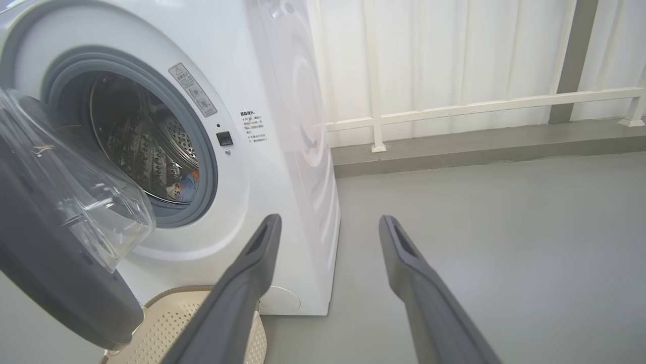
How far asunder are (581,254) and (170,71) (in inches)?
40.18

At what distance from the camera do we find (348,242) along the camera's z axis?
2.769ft

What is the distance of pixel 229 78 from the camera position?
1.114ft

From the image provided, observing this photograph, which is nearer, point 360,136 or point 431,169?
point 431,169

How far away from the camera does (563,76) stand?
1.036m

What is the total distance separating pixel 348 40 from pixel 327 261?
3.415 feet

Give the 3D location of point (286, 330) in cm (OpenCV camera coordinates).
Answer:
(-8.2, 31.7, 60.3)

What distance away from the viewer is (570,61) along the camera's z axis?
1004 mm

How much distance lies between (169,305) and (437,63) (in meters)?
1.386

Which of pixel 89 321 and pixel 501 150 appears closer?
pixel 89 321

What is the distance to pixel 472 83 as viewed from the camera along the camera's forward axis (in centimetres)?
114.8

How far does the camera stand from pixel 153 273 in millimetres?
595

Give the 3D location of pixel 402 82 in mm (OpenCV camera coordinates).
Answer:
(404, -580, 1199)

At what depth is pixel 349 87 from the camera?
4.098ft

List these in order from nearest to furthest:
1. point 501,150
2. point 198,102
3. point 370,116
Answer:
point 198,102 < point 501,150 < point 370,116

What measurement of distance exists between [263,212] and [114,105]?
495 millimetres

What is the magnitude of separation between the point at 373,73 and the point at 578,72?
90.2 cm

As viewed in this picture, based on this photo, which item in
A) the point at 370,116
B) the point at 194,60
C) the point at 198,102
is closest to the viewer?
the point at 194,60

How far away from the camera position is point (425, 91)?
3.948 feet

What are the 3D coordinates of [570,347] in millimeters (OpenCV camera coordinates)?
(494, 290, 454)

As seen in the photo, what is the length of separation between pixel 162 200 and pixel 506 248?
37.00 inches

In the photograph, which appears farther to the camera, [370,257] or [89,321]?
[370,257]

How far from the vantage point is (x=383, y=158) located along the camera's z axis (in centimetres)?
122.4
